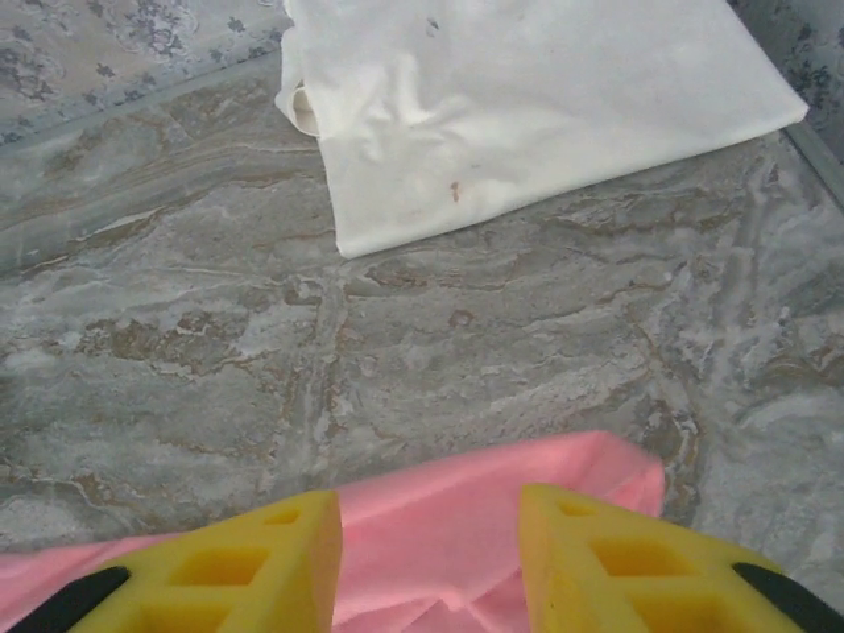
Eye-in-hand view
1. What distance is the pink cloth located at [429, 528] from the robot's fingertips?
182 mm
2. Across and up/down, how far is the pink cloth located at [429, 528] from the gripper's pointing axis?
right: 2 mm / down: 136 mm
